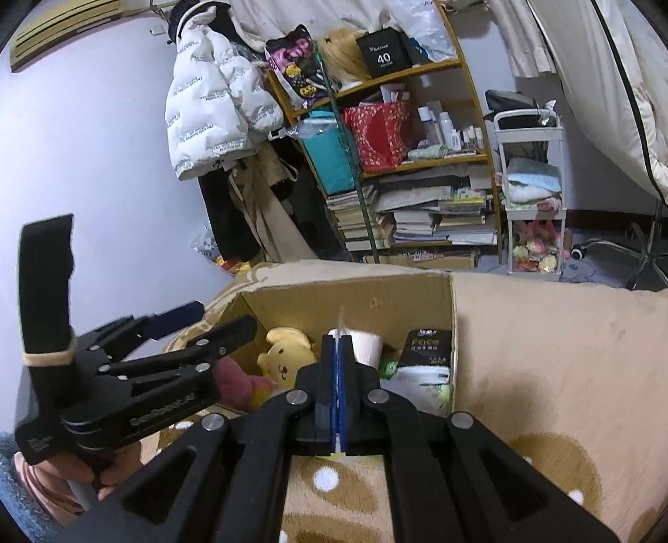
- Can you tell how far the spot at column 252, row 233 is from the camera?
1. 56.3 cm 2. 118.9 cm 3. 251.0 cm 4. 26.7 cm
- 2.
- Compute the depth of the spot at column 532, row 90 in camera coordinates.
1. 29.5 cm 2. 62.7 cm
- 2.
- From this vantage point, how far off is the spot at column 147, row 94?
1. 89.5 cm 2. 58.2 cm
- 1.
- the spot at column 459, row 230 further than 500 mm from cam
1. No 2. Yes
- 2.
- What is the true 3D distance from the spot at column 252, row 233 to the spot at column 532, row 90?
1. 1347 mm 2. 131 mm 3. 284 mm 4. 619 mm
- 1.
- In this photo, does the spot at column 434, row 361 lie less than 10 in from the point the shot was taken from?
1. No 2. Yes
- 2.
